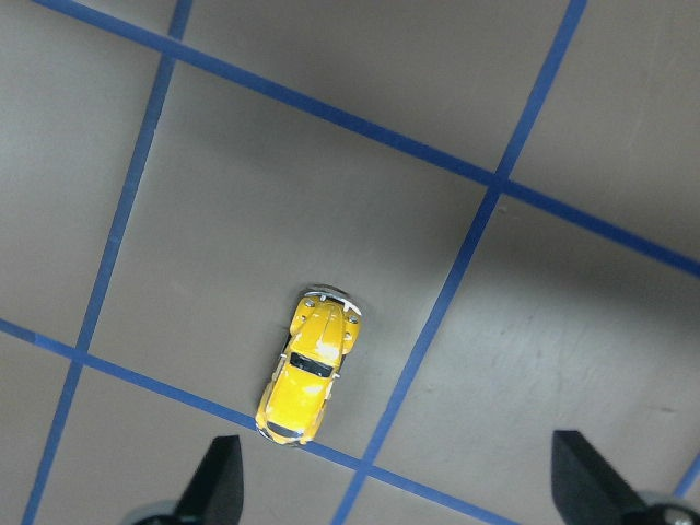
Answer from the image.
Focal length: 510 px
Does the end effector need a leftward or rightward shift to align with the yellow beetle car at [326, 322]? left
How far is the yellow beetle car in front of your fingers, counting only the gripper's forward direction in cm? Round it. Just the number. 19
